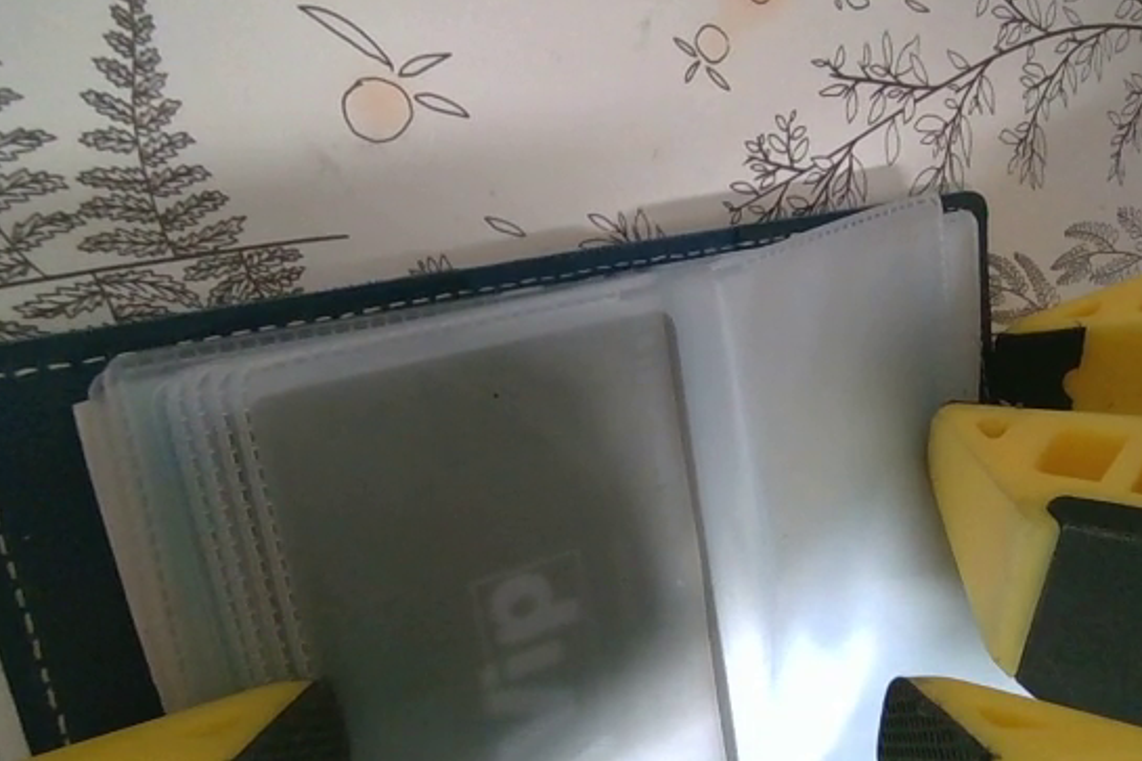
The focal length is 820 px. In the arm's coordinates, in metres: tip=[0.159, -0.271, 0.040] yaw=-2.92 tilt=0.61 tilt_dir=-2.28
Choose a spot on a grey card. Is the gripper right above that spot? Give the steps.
Grey card: at (503, 606)
Where the gripper would land: (537, 659)
Gap right in the image ≈ -0.004 m
Gap up in the image ≈ 0.008 m
Image right, in the arm's axes = (cos(yaw), sin(yaw)) = (cos(-2.92), sin(-2.92)) = (-0.976, -0.220)
Image up, in the arm's axes = (-sin(yaw), cos(yaw)) = (0.220, -0.976)
Move = gap right · image right + gap up · image up = -0.004 · (-0.976, -0.220) + 0.008 · (0.220, -0.976) = (0.006, -0.007) m
New position = tip + move = (0.159, -0.271) + (0.006, -0.007) = (0.165, -0.278) m
Distance to move = √(0.006² + (-0.007)²) = 0.009 m
Lined up (within 0.02 m)? 0.009 < 0.02, so yes
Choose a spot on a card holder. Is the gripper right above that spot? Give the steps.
Card holder: at (1, 525)
Where the gripper would land: (537, 659)
Gap right in the image ≈ -0.059 m
Gap up in the image ≈ 0.025 m
Image right, in the arm's axes = (cos(yaw), sin(yaw)) = (cos(-2.92), sin(-2.92)) = (-0.976, -0.220)
Image up, in the arm's axes = (-sin(yaw), cos(yaw)) = (0.220, -0.976)
Move = gap right · image right + gap up · image up = -0.059 · (-0.976, -0.220) + 0.025 · (0.220, -0.976) = (0.063, -0.011) m
New position = tip + move = (0.159, -0.271) + (0.063, -0.011) = (0.222, -0.282) m
Distance to move = √(0.063² + (-0.011)²) = 0.064 m
Lined up (within 0.02 m)? 0.064 ≥ 0.02, so no
